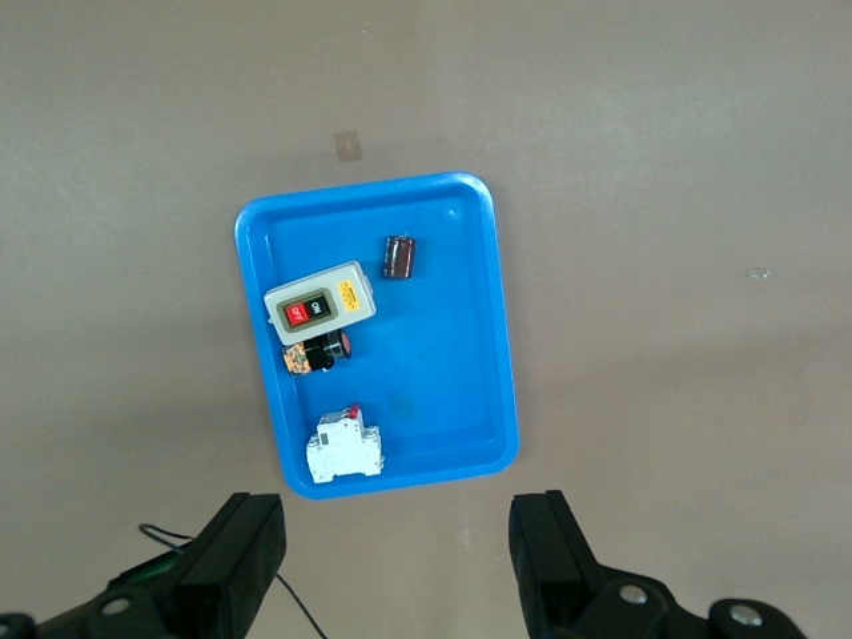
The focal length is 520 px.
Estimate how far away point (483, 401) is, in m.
0.594
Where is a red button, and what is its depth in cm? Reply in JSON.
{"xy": [297, 313], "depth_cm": 51.0}
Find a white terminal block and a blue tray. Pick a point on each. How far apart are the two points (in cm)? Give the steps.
White terminal block: at (344, 446), depth ≈ 55.7 cm
Blue tray: at (427, 373), depth ≈ 58.5 cm
Difference in the image plane ≈ 11.8 cm
Depth difference = 58.5 - 55.7 = 2.8 cm
Straight-line distance = √(difference in the image plane² + depth difference²) = √(11.8² + 2.8²) = 12.1 cm
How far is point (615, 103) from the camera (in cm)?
53.8
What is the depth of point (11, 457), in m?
0.580
